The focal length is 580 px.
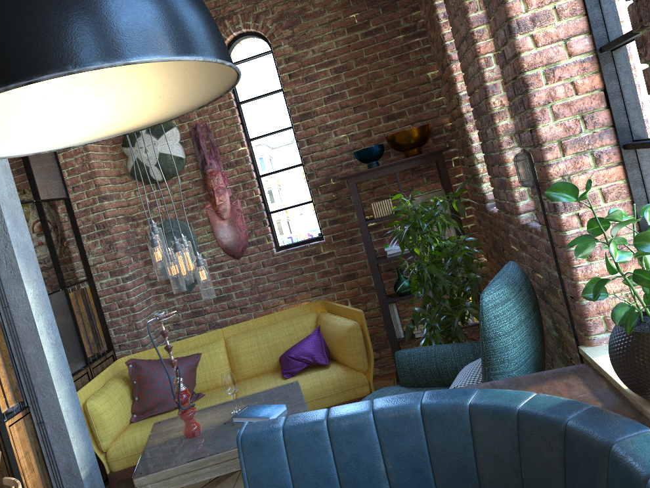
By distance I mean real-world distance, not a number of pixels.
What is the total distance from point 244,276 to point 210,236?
0.43m

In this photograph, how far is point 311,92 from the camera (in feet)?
14.7

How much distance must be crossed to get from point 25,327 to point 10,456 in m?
0.72

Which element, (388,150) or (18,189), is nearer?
(388,150)

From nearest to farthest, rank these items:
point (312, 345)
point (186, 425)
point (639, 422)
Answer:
point (639, 422) < point (186, 425) < point (312, 345)

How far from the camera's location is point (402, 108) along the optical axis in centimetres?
444

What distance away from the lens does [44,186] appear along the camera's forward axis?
163 inches

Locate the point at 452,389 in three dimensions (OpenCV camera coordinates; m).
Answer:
(0.45, 0.52, 2.13)

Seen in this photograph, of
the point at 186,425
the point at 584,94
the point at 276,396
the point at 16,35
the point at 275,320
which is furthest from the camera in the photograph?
the point at 275,320

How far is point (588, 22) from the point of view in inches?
81.2

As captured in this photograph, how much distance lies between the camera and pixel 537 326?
2473 mm

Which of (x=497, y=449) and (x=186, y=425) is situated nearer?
(x=497, y=449)

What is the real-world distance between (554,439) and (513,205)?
1394mm

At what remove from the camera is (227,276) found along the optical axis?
187 inches

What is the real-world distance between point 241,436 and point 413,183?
2.77 metres

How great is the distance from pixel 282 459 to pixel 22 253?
2.19 metres

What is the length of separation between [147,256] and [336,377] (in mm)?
1940

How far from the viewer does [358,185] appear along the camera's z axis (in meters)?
4.54

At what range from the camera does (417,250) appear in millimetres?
3522

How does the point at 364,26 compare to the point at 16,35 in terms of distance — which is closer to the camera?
the point at 16,35

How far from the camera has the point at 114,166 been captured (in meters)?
4.67

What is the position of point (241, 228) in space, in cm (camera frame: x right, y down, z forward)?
(-68, -13, 463)

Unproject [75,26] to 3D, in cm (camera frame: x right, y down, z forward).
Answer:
(-31, -27, 68)
